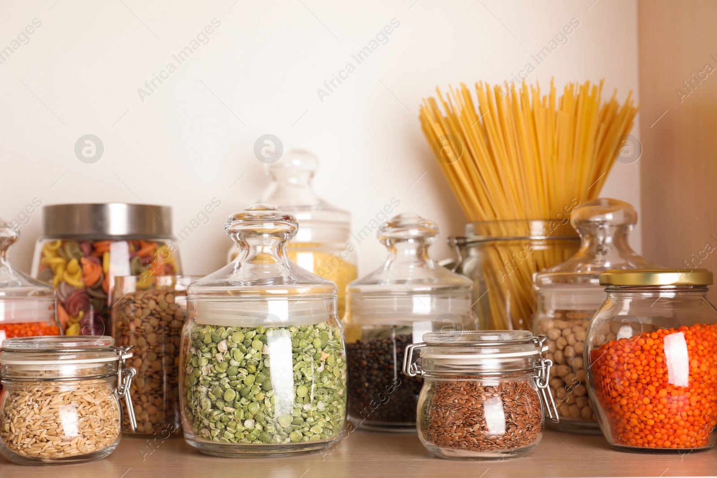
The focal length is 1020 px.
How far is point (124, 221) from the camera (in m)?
0.82
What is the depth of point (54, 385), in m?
0.67
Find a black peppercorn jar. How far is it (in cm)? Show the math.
Position in the image: (398, 323)
Endpoints: (370, 428), (426, 220)
Size in the image = √((426 − 370)² + (428 − 220)²) = 215 px
Physical size ≈ 16.7 cm
Depth = focal length × physical size ÷ size in the image = 1020 × 16.7 ÷ 215 = 79.2 cm
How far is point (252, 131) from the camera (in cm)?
94.3
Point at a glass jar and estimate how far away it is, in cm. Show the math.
Position in the image: (263, 350)
Endpoints: (261, 204), (261, 456)
Size in the image = 456 − 204 = 252 px
Physical size ≈ 17.0 cm
Depth = focal length × physical size ÷ size in the image = 1020 × 17.0 ÷ 252 = 68.8 cm
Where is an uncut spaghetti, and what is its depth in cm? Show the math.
Position in the image: (523, 171)
Endpoints: (486, 326), (550, 83)
Size in the image = √((550 − 486)² + (326 − 83)²) = 251 px
Physical size ≈ 21.5 cm
Depth = focal length × physical size ÷ size in the image = 1020 × 21.5 ÷ 251 = 87.4 cm
